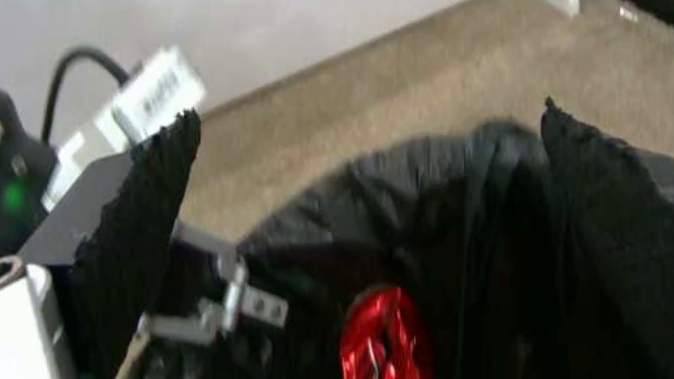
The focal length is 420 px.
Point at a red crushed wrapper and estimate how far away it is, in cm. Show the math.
Pixel: (383, 345)
Opposite edges: (339, 351), (427, 343)
Span in the image = sqrt((427 - 339)^2 + (351 - 343)^2) = 88 px
Real span: about 5.1 cm
Distance = focal length * real span / span in the image = 420 * 5.1 / 88 = 24.3 cm
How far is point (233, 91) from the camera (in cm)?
78.1
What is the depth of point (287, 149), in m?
0.726
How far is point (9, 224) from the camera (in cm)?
16.4
